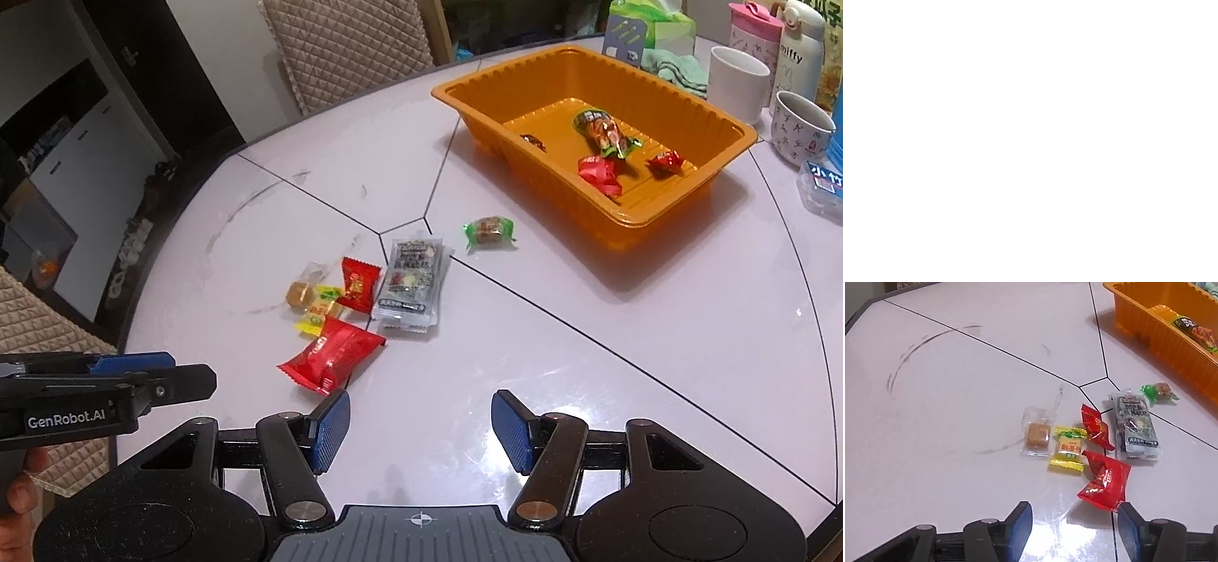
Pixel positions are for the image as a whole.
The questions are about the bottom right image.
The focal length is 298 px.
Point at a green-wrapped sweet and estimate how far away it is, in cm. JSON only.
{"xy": [1157, 392], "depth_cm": 35.3}
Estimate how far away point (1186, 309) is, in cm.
50.6
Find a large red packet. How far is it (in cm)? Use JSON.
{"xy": [1104, 483], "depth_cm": 24.9}
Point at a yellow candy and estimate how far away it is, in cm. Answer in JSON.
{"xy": [1068, 449], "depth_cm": 28.6}
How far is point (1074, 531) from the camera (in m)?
0.255
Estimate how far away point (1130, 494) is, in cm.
28.6
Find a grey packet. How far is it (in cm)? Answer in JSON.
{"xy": [1136, 427], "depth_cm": 30.3}
